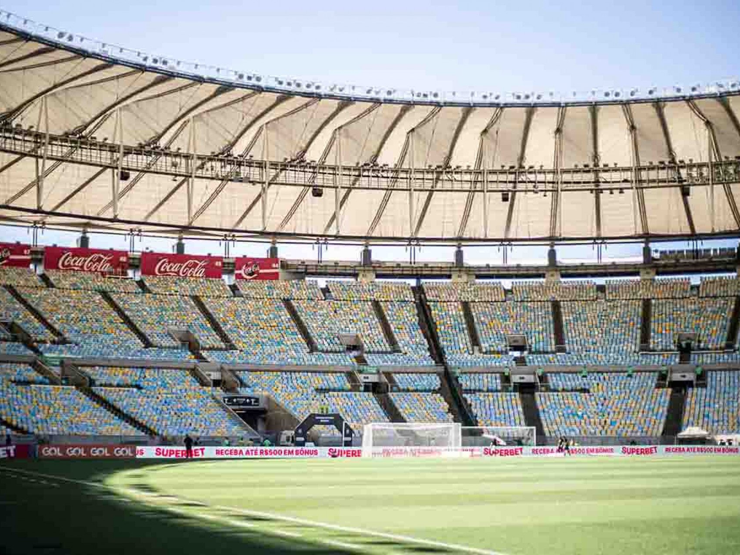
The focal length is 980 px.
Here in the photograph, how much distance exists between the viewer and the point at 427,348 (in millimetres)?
69367

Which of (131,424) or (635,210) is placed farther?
(635,210)

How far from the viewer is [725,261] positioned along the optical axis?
70.3 meters

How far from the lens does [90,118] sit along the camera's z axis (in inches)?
2302

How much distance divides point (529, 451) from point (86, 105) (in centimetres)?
3238

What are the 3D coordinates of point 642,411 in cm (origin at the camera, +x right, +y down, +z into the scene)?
(1703, 833, 6136)

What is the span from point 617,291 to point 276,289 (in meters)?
25.0

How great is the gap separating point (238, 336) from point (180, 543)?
54.9 metres

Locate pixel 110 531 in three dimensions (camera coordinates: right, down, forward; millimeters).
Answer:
(-3375, 3301, 12687)

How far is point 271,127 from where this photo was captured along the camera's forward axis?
64.0 m

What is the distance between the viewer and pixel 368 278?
243ft

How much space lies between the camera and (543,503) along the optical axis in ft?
57.6

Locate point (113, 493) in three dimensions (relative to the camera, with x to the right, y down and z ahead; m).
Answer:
(-5.31, 4.48, 20.22)

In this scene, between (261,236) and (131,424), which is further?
(261,236)

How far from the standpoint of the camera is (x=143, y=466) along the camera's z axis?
34.8 m

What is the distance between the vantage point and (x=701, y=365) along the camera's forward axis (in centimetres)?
6426

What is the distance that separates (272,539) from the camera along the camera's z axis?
11885mm

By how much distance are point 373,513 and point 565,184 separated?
55.0 m

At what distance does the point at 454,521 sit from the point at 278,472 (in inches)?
687

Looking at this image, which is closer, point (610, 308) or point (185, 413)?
point (185, 413)

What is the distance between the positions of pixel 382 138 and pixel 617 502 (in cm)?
5127
